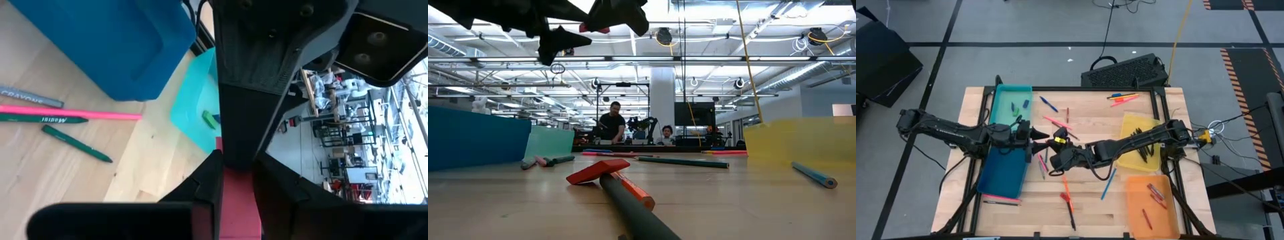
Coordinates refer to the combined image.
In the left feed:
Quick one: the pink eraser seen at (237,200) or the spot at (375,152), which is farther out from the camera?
spot at (375,152)
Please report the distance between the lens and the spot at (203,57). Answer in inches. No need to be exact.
17
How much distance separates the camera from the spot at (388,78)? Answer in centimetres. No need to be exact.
14
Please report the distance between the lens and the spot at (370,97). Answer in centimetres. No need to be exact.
448
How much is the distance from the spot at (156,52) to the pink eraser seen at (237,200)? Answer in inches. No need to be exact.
14
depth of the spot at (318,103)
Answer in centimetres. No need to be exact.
283
